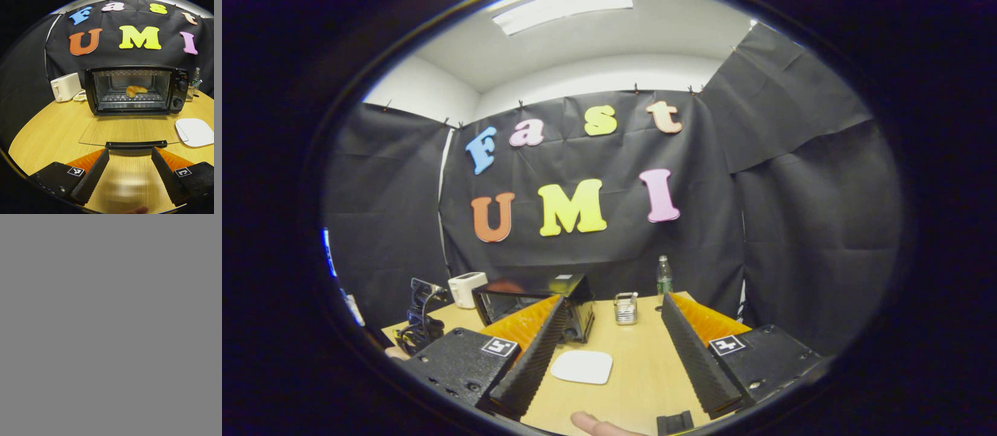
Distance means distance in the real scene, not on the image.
The distance of the point at column 172, row 91 from the point at column 63, row 123 is about 42cm.
The straight-line distance between the point at column 100, row 42 and the open oven near column 134, row 88 is 59cm.
The camera is separated from the point at column 63, row 123 by 35cm.
Measured from the camera, the open oven near column 134, row 88 is 36cm away.
Depth comparison of the point at column 117, row 158 and the point at column 77, row 94: the farther is the point at column 77, row 94.
Judging by eye, the point at column 172, row 91 is 25cm from the camera.
When the point at column 58, row 66 and the point at column 192, row 164 are compared by camera distance, the farther is the point at column 58, row 66.
Relative to the camera, the point at column 100, row 42 sits at a depth of 60cm.
